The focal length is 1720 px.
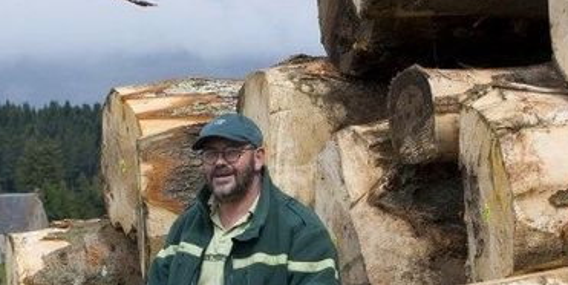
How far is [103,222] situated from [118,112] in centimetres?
75

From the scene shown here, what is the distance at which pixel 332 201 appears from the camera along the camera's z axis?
586 cm

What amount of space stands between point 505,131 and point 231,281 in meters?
0.95

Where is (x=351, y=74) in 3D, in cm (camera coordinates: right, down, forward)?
(25, -25, 640)

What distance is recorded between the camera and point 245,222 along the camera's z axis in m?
5.25

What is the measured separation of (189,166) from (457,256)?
5.09ft

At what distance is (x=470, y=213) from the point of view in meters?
5.35

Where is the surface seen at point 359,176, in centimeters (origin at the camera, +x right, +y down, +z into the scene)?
(25, 12, 574)

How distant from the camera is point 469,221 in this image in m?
5.38

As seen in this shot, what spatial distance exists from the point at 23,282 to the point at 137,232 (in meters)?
0.70

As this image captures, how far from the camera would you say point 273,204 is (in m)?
5.26

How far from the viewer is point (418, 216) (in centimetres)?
568

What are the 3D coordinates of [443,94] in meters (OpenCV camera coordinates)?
(0.50, -0.15, 5.42)

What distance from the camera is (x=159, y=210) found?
682 centimetres

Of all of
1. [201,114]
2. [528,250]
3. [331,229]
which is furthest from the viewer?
[201,114]

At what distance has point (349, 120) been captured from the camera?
6371 millimetres

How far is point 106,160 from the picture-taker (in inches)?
307

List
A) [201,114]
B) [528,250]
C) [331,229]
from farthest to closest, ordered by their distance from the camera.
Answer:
[201,114] → [331,229] → [528,250]

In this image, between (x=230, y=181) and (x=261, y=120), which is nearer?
(x=230, y=181)

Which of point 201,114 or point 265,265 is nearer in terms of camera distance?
point 265,265

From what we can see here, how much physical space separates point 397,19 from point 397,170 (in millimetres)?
599

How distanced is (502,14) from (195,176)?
4.88ft

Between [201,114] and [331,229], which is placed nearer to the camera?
[331,229]
